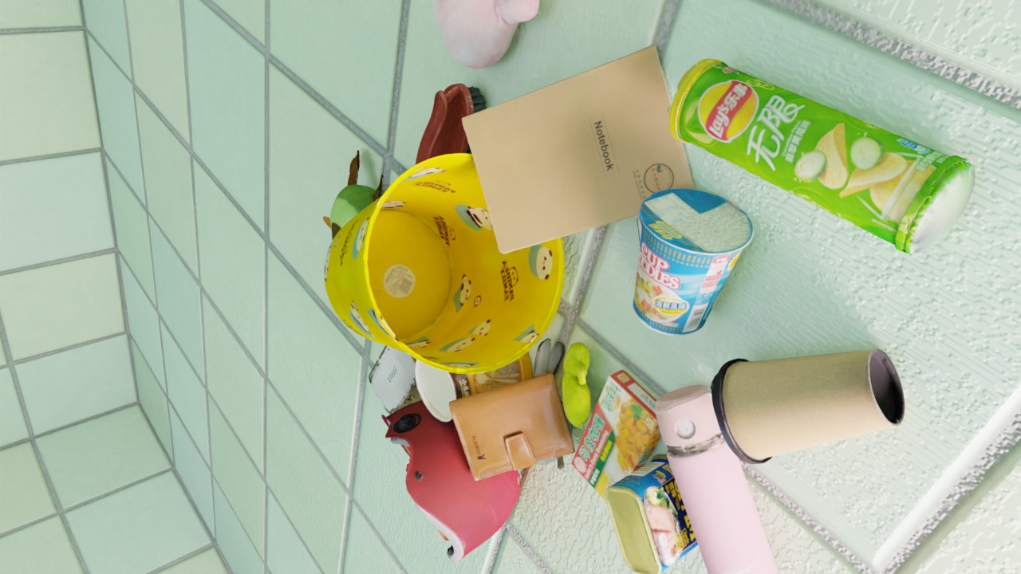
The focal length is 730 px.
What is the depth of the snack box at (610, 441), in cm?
83.3
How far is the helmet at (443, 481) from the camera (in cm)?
101.1
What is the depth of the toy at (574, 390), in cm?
84.6
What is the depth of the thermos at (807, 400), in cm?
60.9
